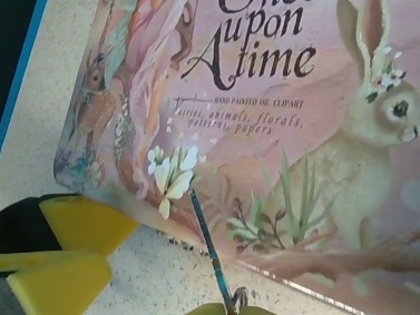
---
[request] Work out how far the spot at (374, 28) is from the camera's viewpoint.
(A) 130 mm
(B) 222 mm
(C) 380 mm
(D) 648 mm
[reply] (A)
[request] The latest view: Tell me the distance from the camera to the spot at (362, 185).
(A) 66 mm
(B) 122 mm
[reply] (B)
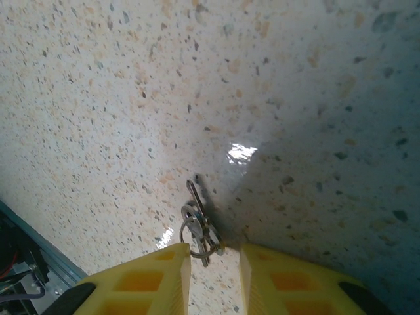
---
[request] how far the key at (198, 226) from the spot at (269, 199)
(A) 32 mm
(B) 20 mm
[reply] (A)
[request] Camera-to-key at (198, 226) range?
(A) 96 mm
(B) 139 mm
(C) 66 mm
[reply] (A)
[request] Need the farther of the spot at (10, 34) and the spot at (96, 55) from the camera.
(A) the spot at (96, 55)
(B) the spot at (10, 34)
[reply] (B)
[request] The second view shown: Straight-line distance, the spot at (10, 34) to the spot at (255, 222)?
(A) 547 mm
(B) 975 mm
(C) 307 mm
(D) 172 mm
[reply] (D)
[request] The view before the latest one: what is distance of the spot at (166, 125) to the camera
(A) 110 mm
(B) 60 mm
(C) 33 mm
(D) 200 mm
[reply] (D)
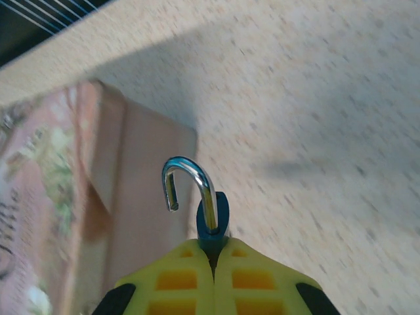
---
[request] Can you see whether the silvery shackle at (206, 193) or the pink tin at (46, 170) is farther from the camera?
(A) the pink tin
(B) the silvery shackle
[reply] (A)
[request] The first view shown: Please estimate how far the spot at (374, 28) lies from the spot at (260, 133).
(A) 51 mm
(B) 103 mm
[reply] (A)
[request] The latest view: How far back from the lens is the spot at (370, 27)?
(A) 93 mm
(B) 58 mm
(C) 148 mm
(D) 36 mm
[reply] (C)
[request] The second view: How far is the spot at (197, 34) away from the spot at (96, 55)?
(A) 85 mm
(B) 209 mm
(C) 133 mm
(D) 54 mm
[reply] (D)
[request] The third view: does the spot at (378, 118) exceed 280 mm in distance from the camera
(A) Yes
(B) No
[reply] (B)
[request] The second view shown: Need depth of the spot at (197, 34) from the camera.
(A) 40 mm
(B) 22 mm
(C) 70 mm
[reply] (C)
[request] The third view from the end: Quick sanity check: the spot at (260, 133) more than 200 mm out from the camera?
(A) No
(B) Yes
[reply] (A)
